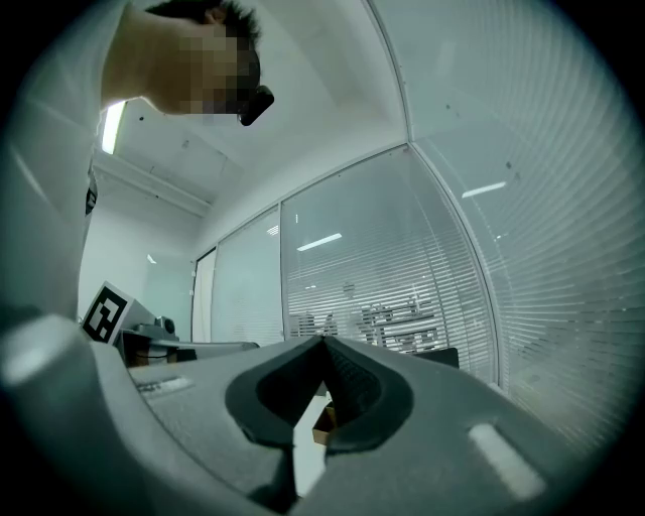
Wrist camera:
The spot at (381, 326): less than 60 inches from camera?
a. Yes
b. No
a. Yes
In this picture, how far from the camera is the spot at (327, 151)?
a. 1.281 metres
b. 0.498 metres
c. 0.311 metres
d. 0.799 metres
a. 1.281 metres
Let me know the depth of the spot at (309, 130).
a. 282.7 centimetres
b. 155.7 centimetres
b. 155.7 centimetres
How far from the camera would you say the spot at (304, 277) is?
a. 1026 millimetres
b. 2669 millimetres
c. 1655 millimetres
a. 1026 millimetres
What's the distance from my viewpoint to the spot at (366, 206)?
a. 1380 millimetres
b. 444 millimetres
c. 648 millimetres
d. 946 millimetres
d. 946 millimetres
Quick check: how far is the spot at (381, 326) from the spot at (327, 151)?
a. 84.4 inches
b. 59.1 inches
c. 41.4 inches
b. 59.1 inches
